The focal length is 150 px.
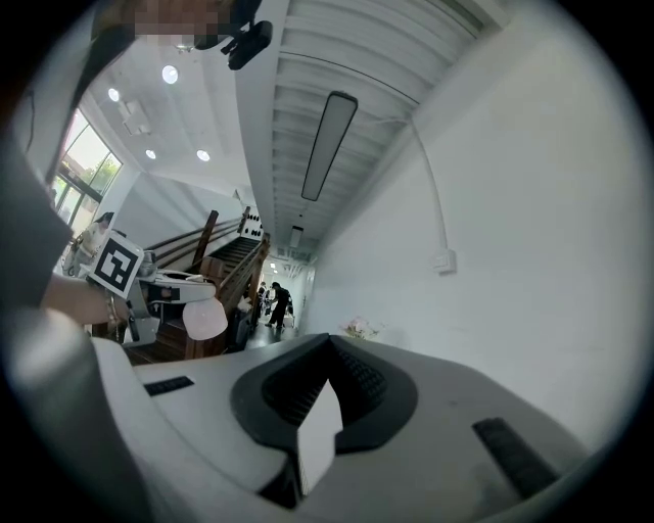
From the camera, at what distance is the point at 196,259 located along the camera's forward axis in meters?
2.873

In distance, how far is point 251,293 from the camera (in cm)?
302.3

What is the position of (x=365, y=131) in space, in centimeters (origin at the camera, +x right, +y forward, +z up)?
(34.8, 114.6, 114.7)

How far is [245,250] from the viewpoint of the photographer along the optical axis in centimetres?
436.4

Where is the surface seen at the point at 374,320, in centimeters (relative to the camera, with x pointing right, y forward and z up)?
(33.0, 100.2, -43.5)

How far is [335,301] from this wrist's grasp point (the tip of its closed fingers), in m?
1.846

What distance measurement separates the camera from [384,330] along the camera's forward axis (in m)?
0.867

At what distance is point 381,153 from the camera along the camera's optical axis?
1.349 meters

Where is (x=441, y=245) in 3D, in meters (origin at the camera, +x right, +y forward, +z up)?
(0.520, 0.603, 0.055)

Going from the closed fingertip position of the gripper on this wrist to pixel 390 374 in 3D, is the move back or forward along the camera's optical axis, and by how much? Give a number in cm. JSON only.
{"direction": "back", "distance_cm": 4.9}

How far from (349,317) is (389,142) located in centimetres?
171.0

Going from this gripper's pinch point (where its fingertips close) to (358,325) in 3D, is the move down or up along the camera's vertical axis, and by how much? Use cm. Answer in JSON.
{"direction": "down", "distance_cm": 26.8}

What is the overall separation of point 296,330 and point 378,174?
15.517 ft

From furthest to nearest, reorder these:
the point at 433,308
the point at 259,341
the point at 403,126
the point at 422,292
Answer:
1. the point at 259,341
2. the point at 403,126
3. the point at 422,292
4. the point at 433,308

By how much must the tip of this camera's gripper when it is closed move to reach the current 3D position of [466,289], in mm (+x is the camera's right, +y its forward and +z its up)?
(523, 343, -65)

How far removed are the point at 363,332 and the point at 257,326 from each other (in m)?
4.559

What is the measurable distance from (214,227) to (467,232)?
4422mm

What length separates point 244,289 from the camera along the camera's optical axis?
9.282ft

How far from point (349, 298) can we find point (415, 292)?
834 millimetres

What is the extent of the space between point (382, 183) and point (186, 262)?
12.287 ft

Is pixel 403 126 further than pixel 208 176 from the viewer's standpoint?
No

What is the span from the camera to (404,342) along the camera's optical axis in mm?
688

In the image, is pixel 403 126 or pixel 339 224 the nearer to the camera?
pixel 403 126

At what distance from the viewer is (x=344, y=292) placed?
5.440 feet

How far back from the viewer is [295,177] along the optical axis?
74.57 inches

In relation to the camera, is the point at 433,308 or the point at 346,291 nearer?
the point at 433,308

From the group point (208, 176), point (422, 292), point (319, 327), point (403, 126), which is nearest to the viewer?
point (422, 292)
